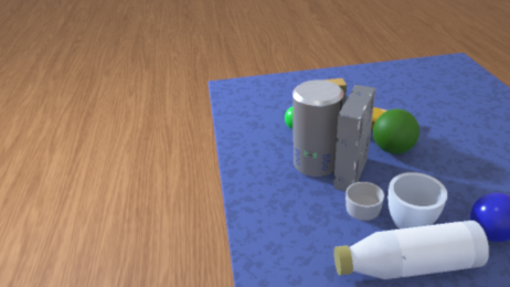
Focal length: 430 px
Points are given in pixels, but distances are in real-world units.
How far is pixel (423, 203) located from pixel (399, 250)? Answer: 0.120 m
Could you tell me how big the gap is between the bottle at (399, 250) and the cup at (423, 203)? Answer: 0.011 m
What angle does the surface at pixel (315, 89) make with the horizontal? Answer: 0°
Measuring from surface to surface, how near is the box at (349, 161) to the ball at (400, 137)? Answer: 0.014 m
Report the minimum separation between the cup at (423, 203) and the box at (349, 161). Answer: 0.051 m
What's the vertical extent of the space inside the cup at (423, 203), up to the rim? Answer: 0.046 m
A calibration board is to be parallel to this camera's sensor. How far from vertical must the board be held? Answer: 35°
